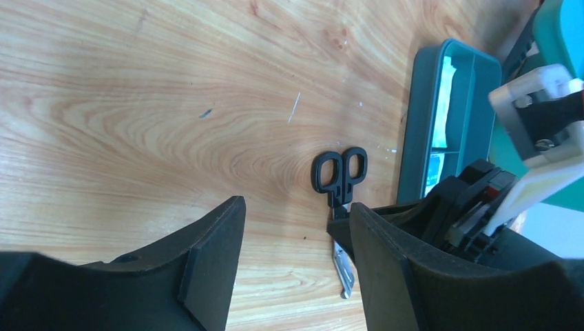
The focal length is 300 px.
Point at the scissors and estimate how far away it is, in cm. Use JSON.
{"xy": [339, 189], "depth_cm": 24.4}
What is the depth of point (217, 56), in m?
0.168
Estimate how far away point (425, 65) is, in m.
0.276
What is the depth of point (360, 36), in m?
0.237
